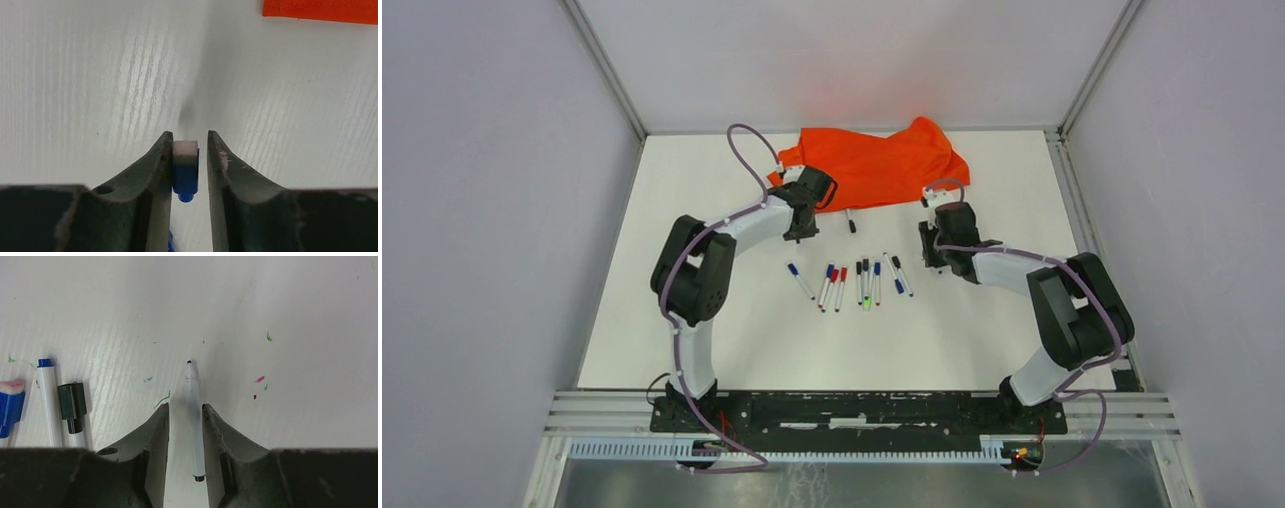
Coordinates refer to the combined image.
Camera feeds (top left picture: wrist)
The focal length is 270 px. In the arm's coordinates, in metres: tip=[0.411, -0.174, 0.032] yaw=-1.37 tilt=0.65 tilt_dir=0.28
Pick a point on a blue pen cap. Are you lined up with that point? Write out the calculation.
Blue pen cap: at (186, 173)
Spot straight below the gripper: (190, 136)
Error right in the image ≈ 0.000 m
Error up in the image ≈ -0.011 m
Image right, in the arm's axes = (cos(yaw), sin(yaw)) = (cos(-1.37), sin(-1.37)) = (0.199, -0.980)
Image up, in the arm's axes = (-sin(yaw), cos(yaw)) = (0.980, 0.199)
Move = error right × image right + error up × image up = 0.000 × (0.199, -0.980) + (-0.011) × (0.980, 0.199) = (-0.011, -0.002) m
Goal = tip + move = (0.411, -0.174) + (-0.011, -0.002) = (0.400, -0.176) m
Length of the move = √((-0.011)² + (-0.002)²) = 0.011 m
Lined up (within 0.02 m)? 0.011 < 0.02, so yes
